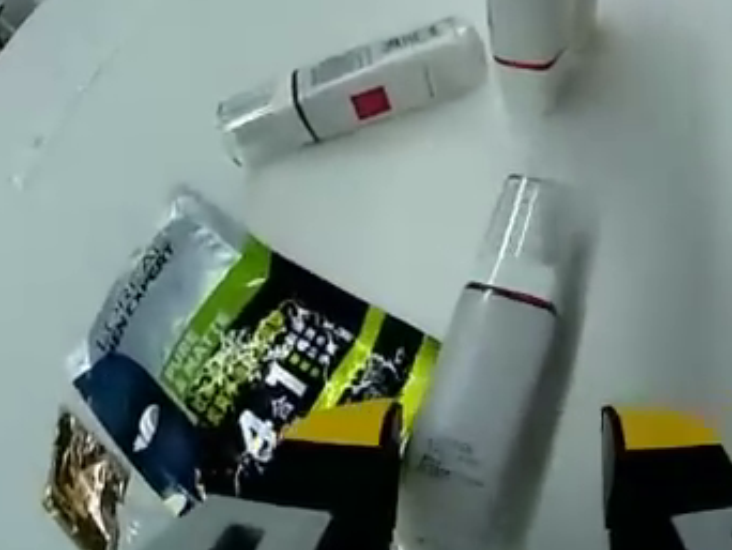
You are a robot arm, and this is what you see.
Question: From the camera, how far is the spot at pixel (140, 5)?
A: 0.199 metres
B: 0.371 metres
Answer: B

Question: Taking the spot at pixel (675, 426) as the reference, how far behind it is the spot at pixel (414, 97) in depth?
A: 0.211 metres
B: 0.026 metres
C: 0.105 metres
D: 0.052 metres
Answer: C

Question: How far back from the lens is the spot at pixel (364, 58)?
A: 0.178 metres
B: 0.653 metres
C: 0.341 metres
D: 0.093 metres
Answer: A

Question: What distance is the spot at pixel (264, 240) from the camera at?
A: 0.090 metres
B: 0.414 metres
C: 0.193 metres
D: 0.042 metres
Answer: C

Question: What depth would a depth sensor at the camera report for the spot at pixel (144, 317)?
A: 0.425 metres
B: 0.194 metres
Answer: B

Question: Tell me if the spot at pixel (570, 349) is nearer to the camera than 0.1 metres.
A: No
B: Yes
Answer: A

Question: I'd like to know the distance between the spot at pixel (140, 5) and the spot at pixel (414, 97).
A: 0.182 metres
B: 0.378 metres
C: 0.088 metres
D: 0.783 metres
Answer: B

